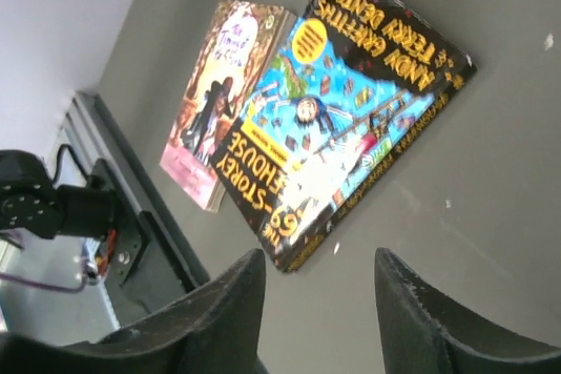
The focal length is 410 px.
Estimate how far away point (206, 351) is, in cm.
7.4
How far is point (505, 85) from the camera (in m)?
0.241
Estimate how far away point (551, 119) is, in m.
0.222
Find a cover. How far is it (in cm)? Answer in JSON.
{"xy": [361, 76], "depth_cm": 27.9}
